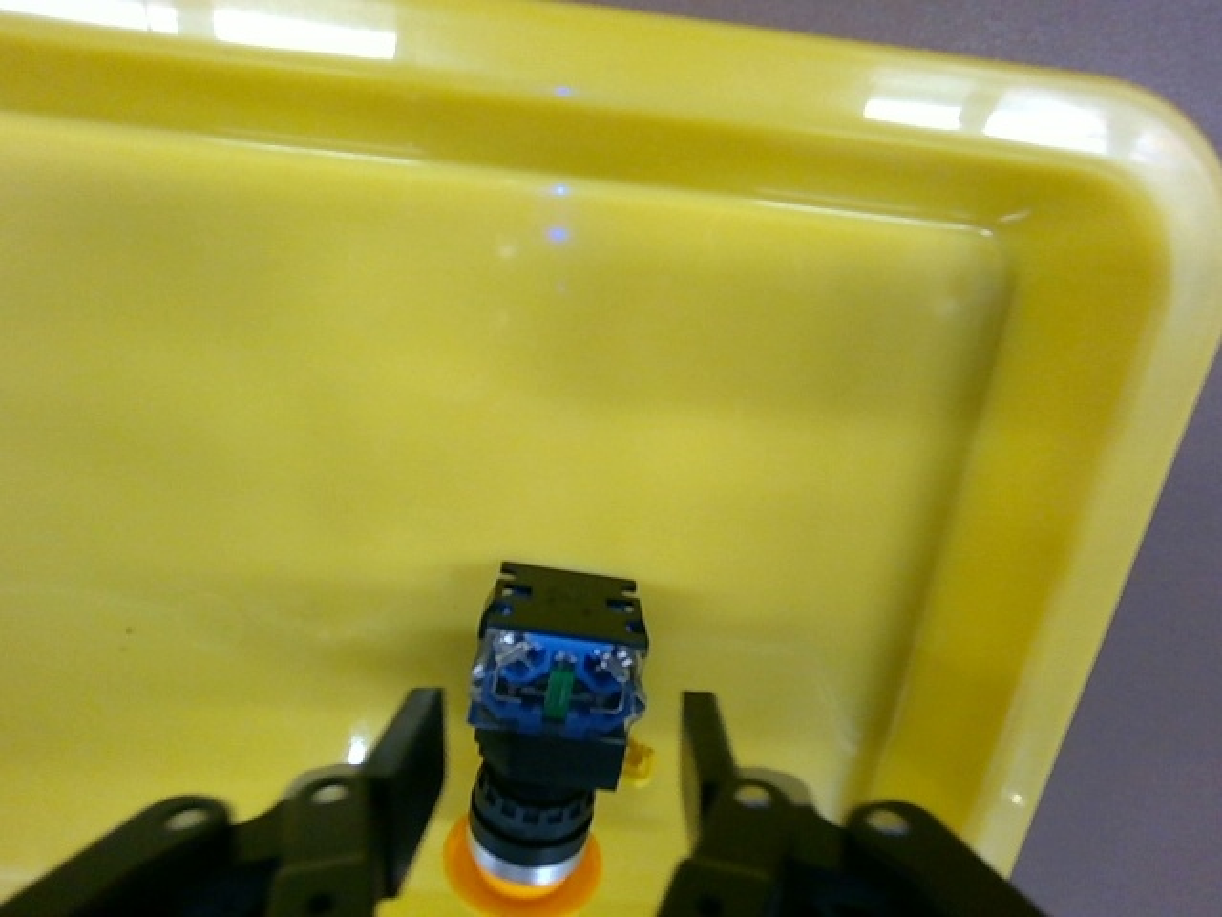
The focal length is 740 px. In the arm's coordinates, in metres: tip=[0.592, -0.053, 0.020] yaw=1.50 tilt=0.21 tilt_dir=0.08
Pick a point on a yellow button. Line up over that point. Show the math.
Yellow button: at (552, 698)
Spot straight below the gripper: (567, 730)
Gap right in the picture ~ -0.002 m
Gap up in the picture ~ 0.014 m
Picture right, in the arm's axes = (cos(yaw), sin(yaw)) = (cos(1.50), sin(1.50)) = (0.071, 0.997)
Picture up, in the arm's axes = (-sin(yaw), cos(yaw)) = (-0.997, 0.071)
Move = gap right * picture right + gap up * picture up = -0.002 * (0.071, 0.997) + 0.014 * (-0.997, 0.071) = (-0.014, -0.001) m
Target = tip + move = (0.592, -0.053) + (-0.014, -0.001) = (0.578, -0.054) m
Distance to move = sqrt((-0.014)**2 + (-0.001)**2) = 0.014 m
Already lined up (within 0.02 m)? 0.014 < 0.02, so yes
